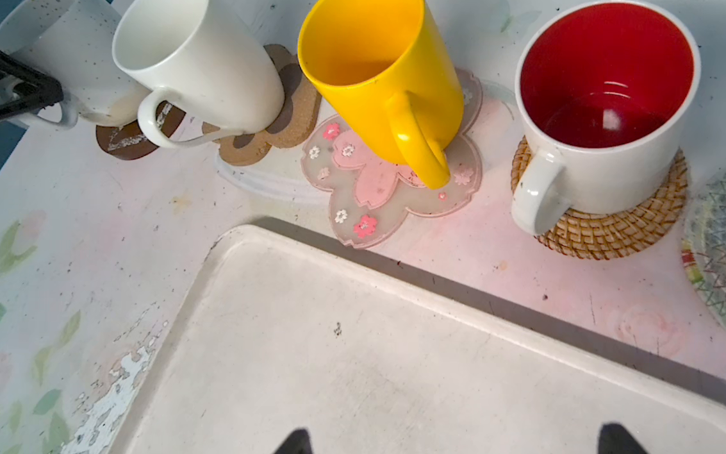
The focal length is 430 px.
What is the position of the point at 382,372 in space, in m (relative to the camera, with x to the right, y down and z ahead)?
(0.015, 0.087, 0.287)

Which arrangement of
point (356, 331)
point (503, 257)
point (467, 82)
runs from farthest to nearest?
point (467, 82)
point (356, 331)
point (503, 257)

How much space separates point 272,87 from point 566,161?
0.262 meters

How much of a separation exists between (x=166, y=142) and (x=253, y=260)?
10.2 centimetres

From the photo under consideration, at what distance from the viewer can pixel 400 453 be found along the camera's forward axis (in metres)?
0.265

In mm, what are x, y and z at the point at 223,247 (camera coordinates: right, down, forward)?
(-108, 14, 381)

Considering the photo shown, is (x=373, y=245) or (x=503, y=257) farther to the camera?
(x=373, y=245)

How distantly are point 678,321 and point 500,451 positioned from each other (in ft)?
0.396

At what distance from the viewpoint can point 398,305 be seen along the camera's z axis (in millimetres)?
297

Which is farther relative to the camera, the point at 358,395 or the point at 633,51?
the point at 358,395

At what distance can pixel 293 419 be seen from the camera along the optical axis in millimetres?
306

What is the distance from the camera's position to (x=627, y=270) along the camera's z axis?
0.773 ft

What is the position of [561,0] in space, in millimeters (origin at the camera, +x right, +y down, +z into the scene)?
(159, -170, 315)

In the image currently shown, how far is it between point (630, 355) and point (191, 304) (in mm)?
320

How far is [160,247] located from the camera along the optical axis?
42.3 cm

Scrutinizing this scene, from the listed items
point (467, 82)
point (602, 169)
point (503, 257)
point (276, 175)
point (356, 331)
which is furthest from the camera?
point (276, 175)

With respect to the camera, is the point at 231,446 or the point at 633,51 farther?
the point at 231,446

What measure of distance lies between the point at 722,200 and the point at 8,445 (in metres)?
0.556

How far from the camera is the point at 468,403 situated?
0.255m

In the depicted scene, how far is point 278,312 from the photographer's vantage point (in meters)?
0.340

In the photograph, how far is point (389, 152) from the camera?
29.8 centimetres

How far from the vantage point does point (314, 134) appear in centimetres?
38.2

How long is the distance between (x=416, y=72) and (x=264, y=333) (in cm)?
20.7
